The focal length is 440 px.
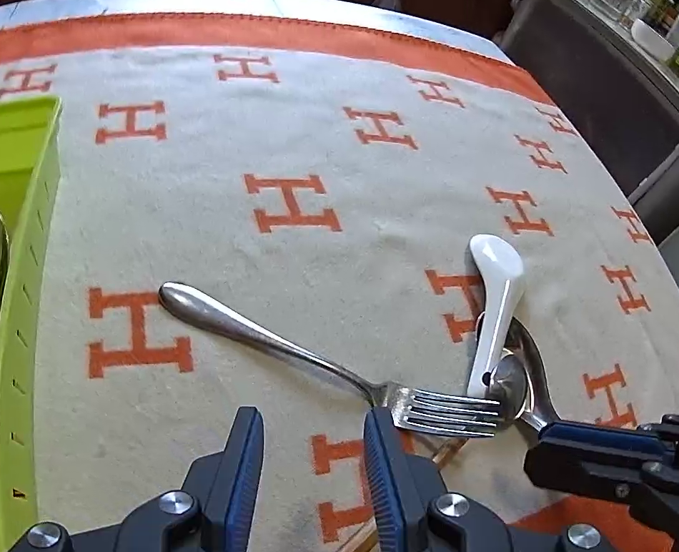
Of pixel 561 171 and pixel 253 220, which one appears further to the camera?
pixel 561 171

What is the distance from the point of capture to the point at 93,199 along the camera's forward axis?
20.6 cm

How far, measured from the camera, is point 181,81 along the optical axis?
11.14 inches

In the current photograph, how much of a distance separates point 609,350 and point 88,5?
0.558m

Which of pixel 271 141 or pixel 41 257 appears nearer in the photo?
pixel 41 257

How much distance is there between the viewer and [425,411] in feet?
0.606

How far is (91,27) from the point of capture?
1.003 ft

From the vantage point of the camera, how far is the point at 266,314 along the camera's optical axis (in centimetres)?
19.8

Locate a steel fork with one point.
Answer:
(309, 360)

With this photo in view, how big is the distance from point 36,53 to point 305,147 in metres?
0.253

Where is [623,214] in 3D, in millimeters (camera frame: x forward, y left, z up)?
(375, -288, 67)

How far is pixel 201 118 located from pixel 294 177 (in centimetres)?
7.8

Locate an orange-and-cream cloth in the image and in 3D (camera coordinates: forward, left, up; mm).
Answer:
(309,161), at (266, 18, 71)

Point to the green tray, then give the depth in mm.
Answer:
(42, 199), 166 mm

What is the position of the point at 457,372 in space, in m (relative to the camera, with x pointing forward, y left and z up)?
(0.211, -0.059, -0.047)

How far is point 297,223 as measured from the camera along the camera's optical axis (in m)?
0.235

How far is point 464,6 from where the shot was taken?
3.057 ft

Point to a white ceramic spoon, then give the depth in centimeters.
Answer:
[494,305], 22.1 centimeters

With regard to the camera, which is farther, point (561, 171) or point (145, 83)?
point (561, 171)

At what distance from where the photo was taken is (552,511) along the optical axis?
0.590 feet

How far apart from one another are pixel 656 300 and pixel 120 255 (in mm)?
404
